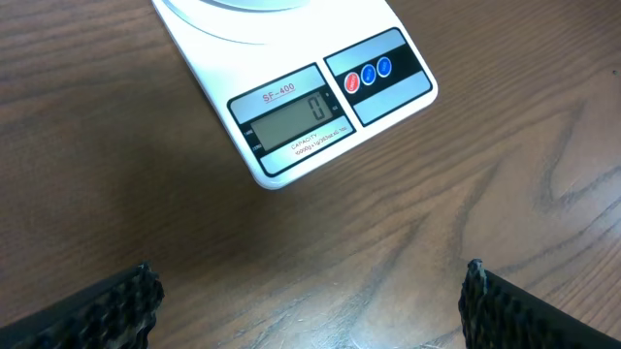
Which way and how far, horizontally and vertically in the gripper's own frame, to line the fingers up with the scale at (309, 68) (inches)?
left by 0.1; up by 1.7

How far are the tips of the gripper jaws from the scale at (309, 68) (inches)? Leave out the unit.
6.2

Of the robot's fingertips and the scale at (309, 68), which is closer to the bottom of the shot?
The robot's fingertips.

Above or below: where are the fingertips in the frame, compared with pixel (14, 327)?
Above.

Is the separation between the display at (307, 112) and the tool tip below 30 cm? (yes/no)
Yes.

